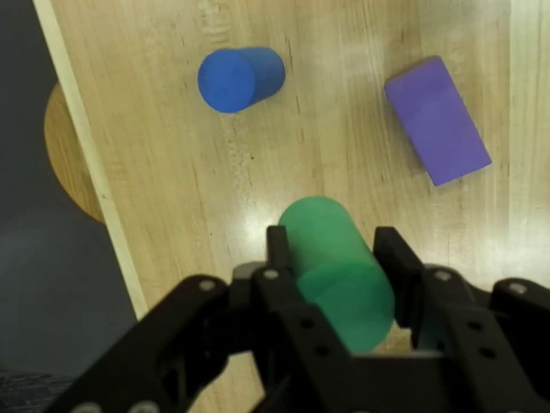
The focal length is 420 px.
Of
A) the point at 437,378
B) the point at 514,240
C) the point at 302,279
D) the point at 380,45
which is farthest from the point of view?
the point at 514,240

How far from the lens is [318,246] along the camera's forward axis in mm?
151

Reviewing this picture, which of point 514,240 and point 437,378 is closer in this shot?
point 437,378

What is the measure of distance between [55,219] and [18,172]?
236 mm

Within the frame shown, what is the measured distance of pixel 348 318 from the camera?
0.141 meters

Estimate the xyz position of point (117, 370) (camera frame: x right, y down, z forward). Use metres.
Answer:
(-0.032, 0.033, 0.084)

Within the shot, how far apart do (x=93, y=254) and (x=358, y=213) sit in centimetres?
162.1

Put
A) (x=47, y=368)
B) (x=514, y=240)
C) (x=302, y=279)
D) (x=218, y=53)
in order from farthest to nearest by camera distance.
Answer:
(x=47, y=368), (x=514, y=240), (x=218, y=53), (x=302, y=279)

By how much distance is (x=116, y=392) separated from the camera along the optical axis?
7.9 cm

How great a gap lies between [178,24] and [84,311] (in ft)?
5.996

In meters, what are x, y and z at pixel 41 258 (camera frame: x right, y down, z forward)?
(-1.030, 0.231, 1.811)

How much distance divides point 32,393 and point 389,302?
2.518m

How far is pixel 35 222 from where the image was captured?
5.727 ft

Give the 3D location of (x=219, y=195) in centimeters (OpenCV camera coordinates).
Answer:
(-5.1, -1.0, 38.2)

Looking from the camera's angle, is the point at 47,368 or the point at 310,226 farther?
the point at 47,368

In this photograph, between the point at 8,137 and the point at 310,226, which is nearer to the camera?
the point at 310,226

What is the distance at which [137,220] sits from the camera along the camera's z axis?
416mm

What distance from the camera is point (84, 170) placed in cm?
80.2

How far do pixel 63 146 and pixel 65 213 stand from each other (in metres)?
1.003

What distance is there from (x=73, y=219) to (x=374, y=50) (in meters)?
1.656

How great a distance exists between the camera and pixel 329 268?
139mm

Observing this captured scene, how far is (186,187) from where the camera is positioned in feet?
1.273

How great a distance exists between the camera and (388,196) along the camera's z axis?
0.341 metres
